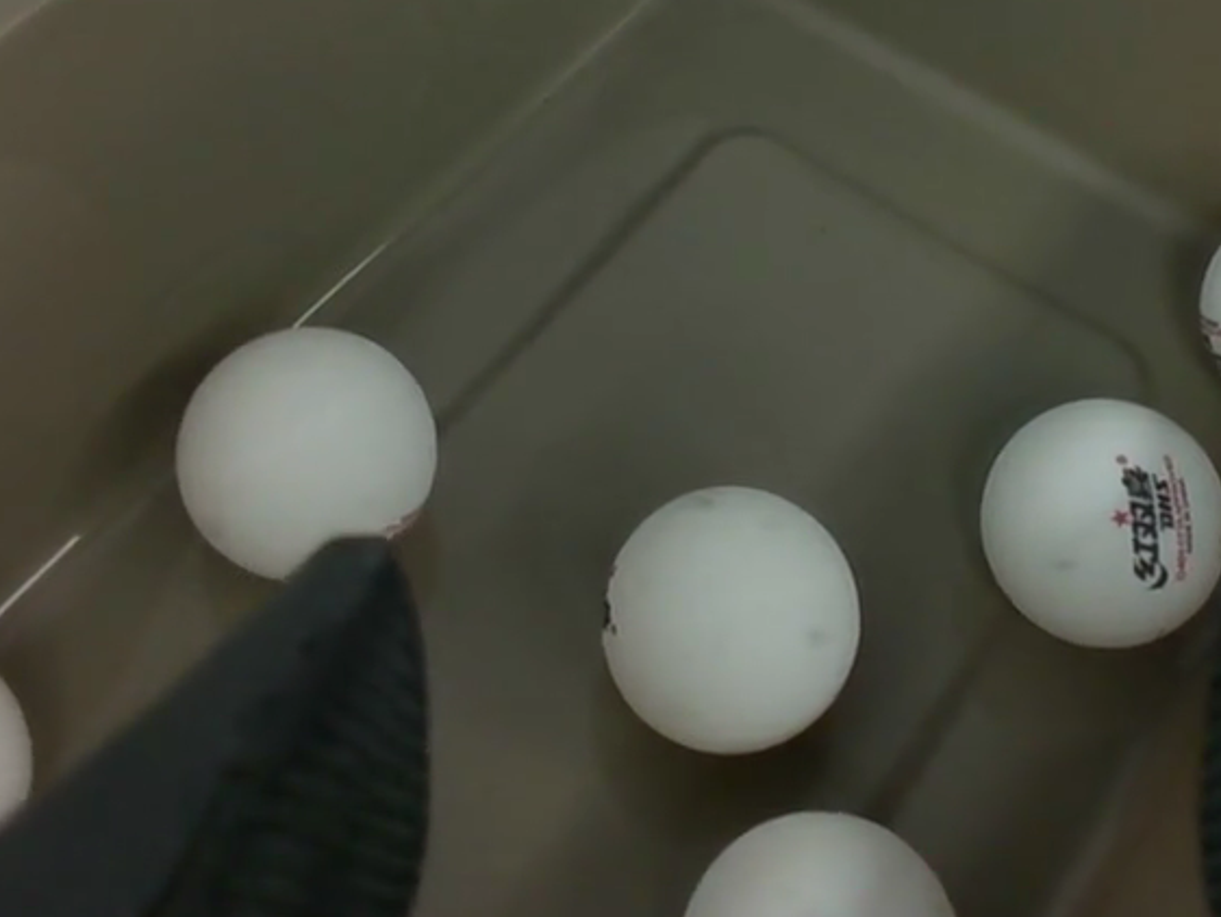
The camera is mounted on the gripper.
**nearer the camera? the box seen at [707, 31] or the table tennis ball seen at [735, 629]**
the table tennis ball

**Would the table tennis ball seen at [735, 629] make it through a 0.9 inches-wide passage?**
no

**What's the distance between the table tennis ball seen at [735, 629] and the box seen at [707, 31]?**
6 inches

